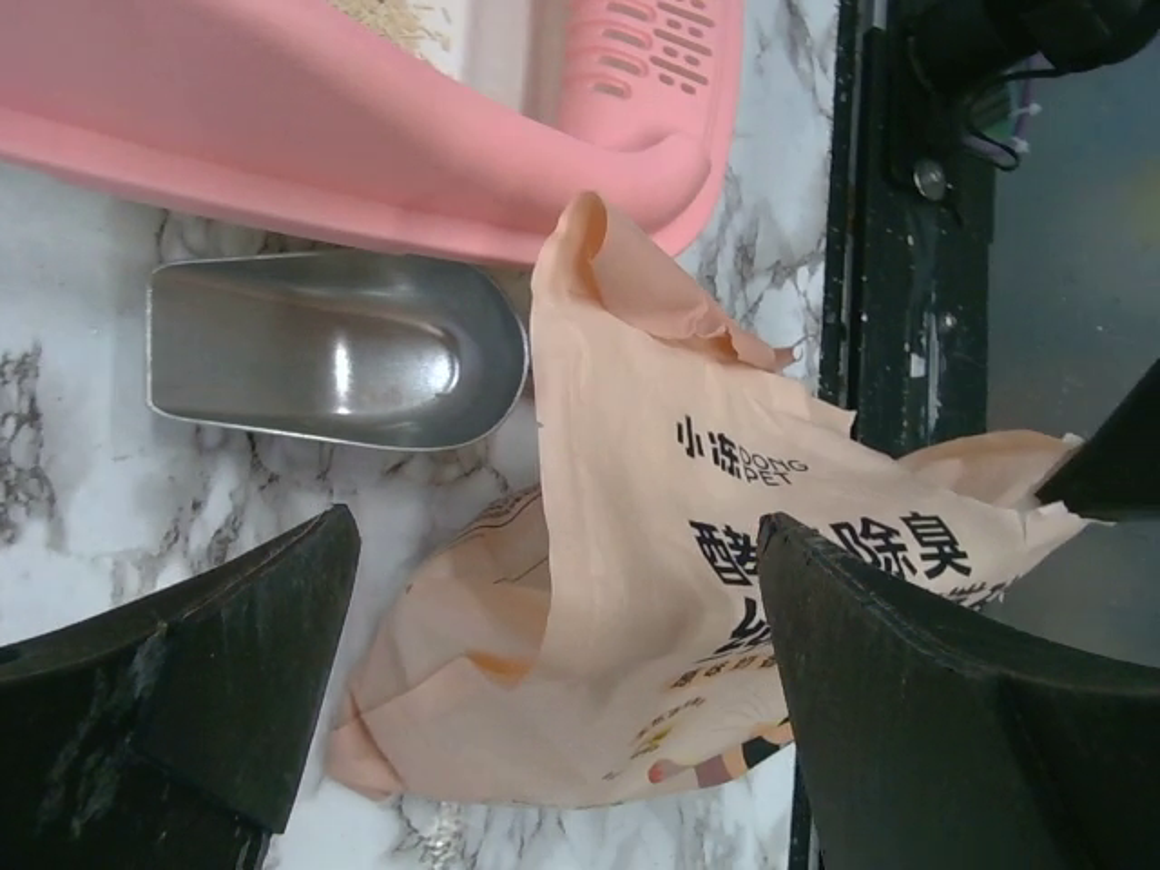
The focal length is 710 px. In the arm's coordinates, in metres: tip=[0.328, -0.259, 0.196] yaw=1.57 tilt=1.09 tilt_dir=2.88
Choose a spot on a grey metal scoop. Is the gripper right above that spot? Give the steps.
Grey metal scoop: at (334, 354)
Where the gripper would land: (549, 533)
Gap right in the image ≈ -0.029 m
Gap up in the image ≈ 0.079 m
Image right, in the arm's axes = (cos(yaw), sin(yaw)) = (cos(1.57), sin(1.57)) = (0.001, 1.000)
Image up, in the arm's axes = (-sin(yaw), cos(yaw)) = (-1.000, 0.001)
Move = gap right * image right + gap up * image up = -0.029 * (0.001, 1.000) + 0.079 * (-1.000, 0.001) = (-0.079, -0.029) m
Target = tip + move = (0.328, -0.259) + (-0.079, -0.029) = (0.249, -0.288) m
Distance to move = sqrt((-0.079)^2 + (-0.029)^2) = 0.084 m
Lined up (within 0.02 m)? 0.084 >= 0.02, so no
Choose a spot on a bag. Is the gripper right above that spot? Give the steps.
Bag: at (671, 599)
Where the gripper would land: (549, 533)
Gap right in the image ≈ 0.031 m
Gap up in the image ≈ -0.015 m
Image right, in the arm's axes = (cos(yaw), sin(yaw)) = (cos(1.57), sin(1.57)) = (0.001, 1.000)
Image up, in the arm's axes = (-sin(yaw), cos(yaw)) = (-1.000, 0.001)
Move = gap right * image right + gap up * image up = 0.031 * (0.001, 1.000) + (-0.015) * (-1.000, 0.001) = (0.015, 0.031) m
Target = tip + move = (0.328, -0.259) + (0.015, 0.031) = (0.343, -0.228) m
Distance to move = sqrt(0.015^2 + 0.031^2) = 0.034 m
Lined up (within 0.02 m)? 0.034 >= 0.02, so no
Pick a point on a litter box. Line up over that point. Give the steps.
Litter box: at (365, 145)
Where the gripper would land: (549, 533)
Gap right in the image ≈ -0.035 m
Gap up in the image ≈ 0.112 m
Image right, in the arm's axes = (cos(yaw), sin(yaw)) = (cos(1.57), sin(1.57)) = (0.001, 1.000)
Image up, in the arm's axes = (-sin(yaw), cos(yaw)) = (-1.000, 0.001)
Move = gap right * image right + gap up * image up = -0.035 * (0.001, 1.000) + 0.112 * (-1.000, 0.001) = (-0.112, -0.035) m
Target = tip + move = (0.328, -0.259) + (-0.112, -0.035) = (0.216, -0.294) m
Distance to move = sqrt((-0.112)^2 + (-0.035)^2) = 0.117 m
Lined up to begin with (within 0.02 m)? 0.117 >= 0.02, so no
